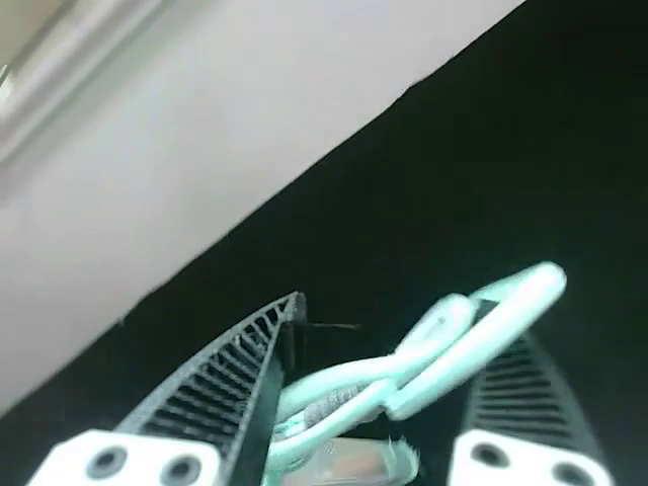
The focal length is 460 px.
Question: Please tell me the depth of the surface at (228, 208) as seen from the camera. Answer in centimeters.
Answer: 52.1 cm

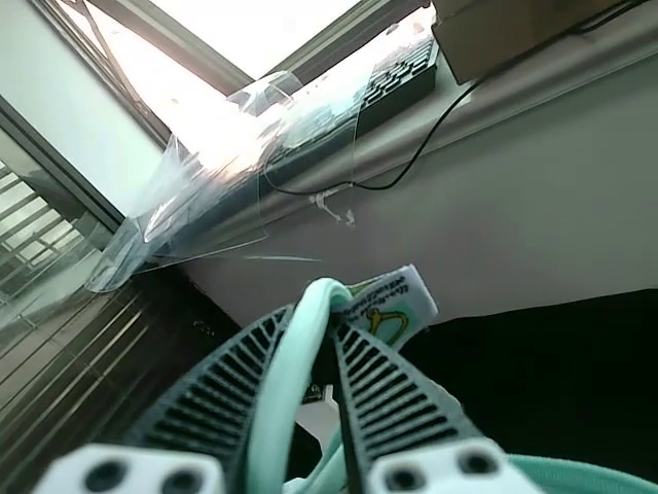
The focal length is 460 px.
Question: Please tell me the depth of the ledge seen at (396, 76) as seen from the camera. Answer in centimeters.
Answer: 43.2 cm

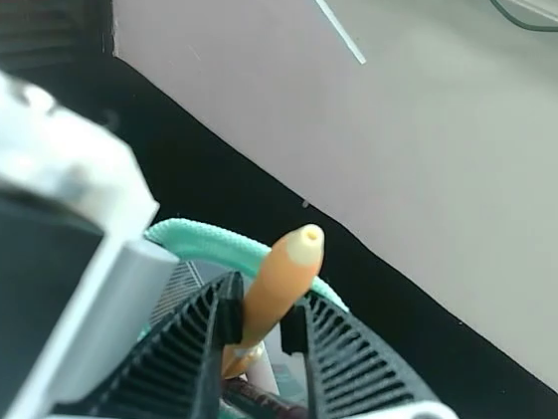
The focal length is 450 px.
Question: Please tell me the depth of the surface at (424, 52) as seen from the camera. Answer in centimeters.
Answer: 29.2 cm

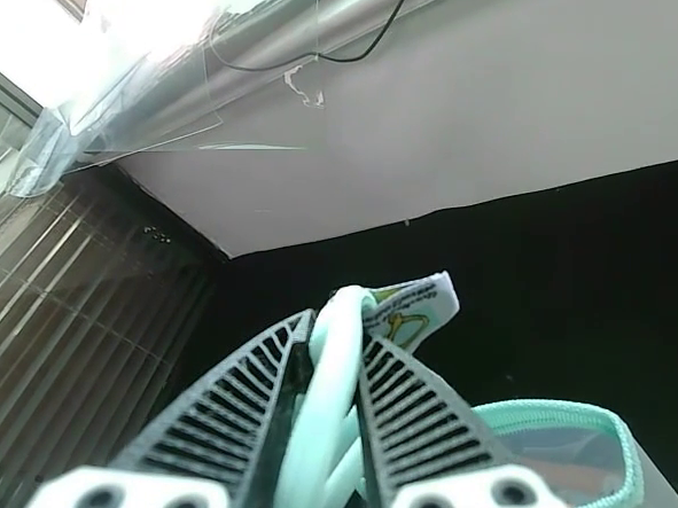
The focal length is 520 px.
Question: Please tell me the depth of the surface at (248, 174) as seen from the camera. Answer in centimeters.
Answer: 63.8 cm

